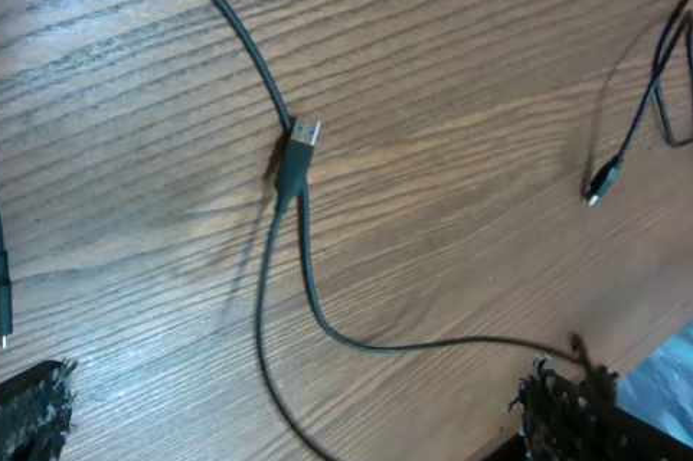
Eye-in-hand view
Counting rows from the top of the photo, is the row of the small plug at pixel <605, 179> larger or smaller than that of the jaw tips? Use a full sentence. The row number is smaller for the small plug at pixel <605, 179>.
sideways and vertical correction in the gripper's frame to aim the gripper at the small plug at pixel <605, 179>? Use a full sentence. The in-plane displacement from the gripper axis to the small plug at pixel <605, 179> amounts to 25.2 centimetres to the right and 6.4 centimetres down.
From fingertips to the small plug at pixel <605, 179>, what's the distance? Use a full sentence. Right now, the small plug at pixel <605, 179> is 39.4 centimetres from the gripper tips.
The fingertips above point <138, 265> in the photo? No.
